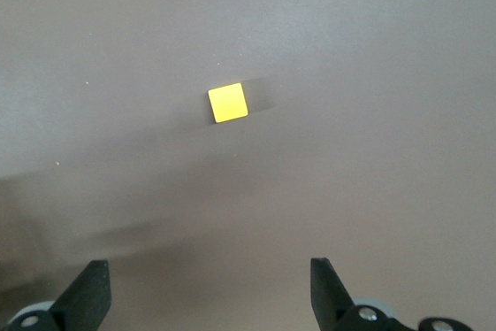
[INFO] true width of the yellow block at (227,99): 4.9cm
